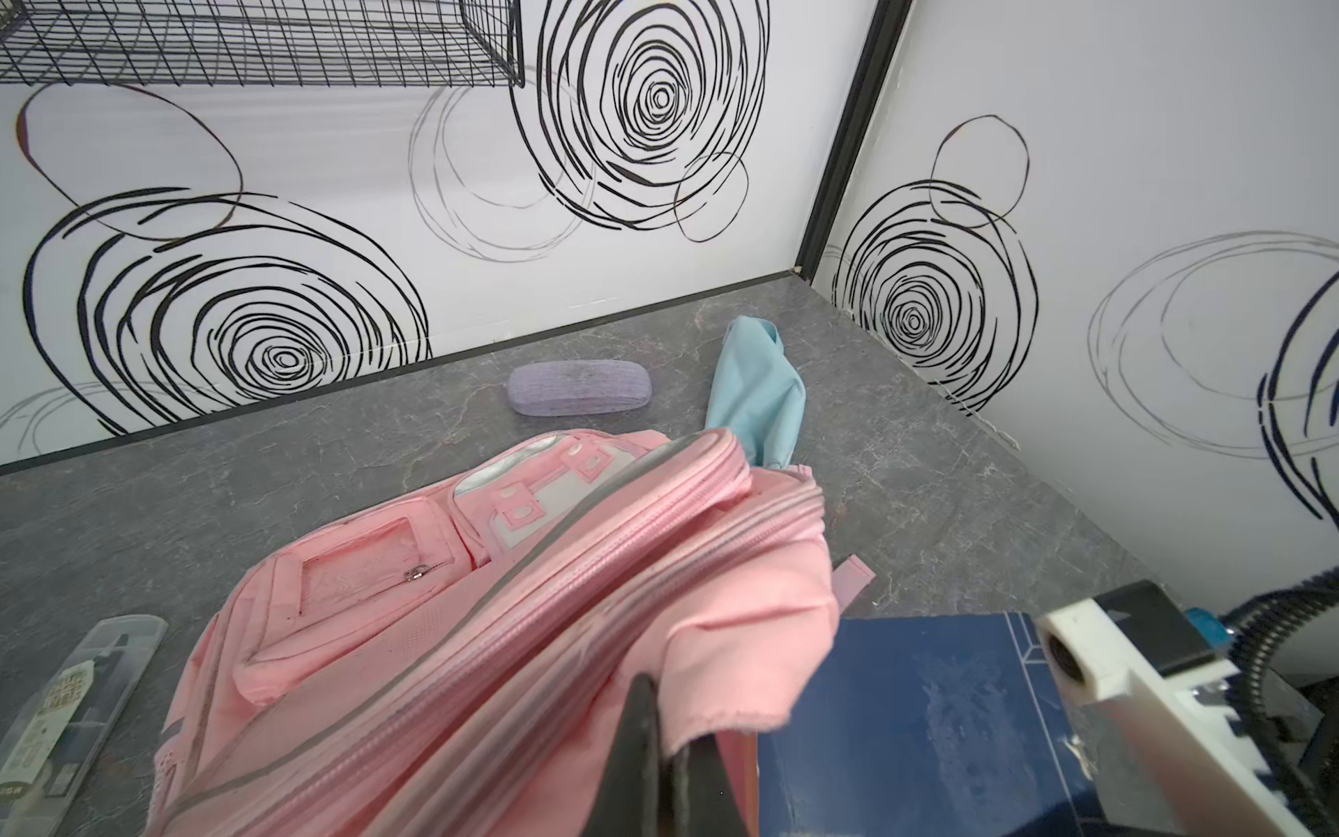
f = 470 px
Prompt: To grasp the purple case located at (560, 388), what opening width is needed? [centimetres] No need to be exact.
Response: About 6 centimetres

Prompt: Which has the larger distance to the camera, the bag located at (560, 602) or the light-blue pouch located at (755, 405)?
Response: The light-blue pouch

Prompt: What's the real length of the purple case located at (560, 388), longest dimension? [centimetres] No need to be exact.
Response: About 16 centimetres

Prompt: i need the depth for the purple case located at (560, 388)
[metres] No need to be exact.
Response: About 0.51 metres

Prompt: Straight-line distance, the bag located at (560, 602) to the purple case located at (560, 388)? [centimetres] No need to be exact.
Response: About 40 centimetres

